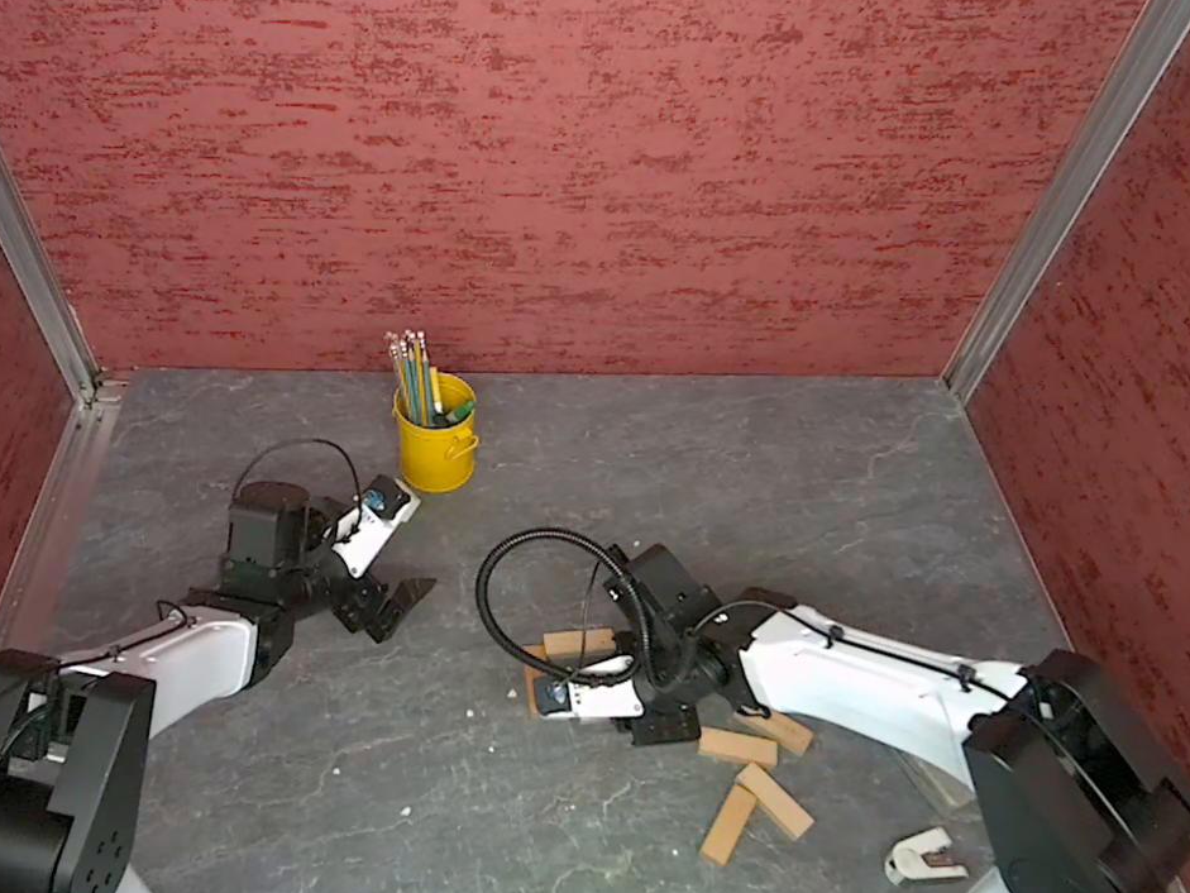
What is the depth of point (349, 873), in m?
0.838
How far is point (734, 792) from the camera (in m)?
0.873
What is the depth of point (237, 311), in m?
1.188
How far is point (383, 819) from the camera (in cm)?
87.0
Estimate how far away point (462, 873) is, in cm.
83.9
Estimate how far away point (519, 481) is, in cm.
113.4
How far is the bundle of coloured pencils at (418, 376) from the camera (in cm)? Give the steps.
Opposite edges: (408, 327), (427, 424)
True size: about 11.2 cm
Size in the image = sqrt((427 - 408)^2 + (424 - 327)^2) = 99 px
Focal length: about 920 px
Depth = focal length * true size / size in the image = 920 * 11.2 / 99 = 104.1 cm
